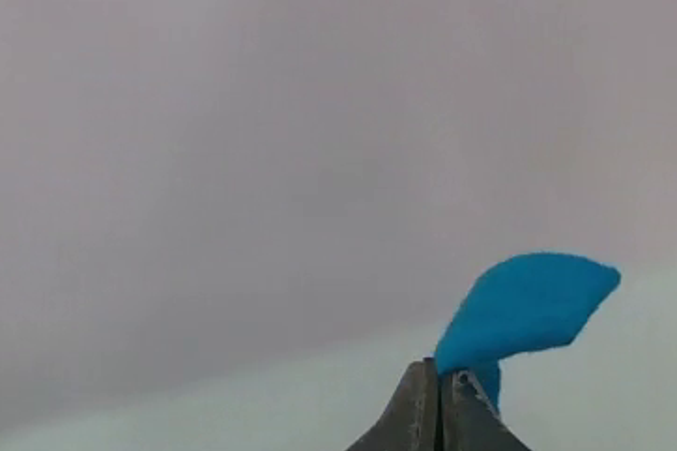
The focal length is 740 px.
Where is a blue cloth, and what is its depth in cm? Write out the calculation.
Location: (532, 302)
Opposite edges: (477, 280), (557, 345)
Apparent size = sqrt((557 - 477)^2 + (345 - 280)^2) = 103 px
Actual size: about 2.2 cm
Distance from the camera = focal length * actual size / apparent size = 740 * 2.2 / 103 = 15.8 cm
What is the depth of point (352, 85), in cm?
50.6
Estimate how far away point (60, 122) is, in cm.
49.2
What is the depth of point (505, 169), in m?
0.58
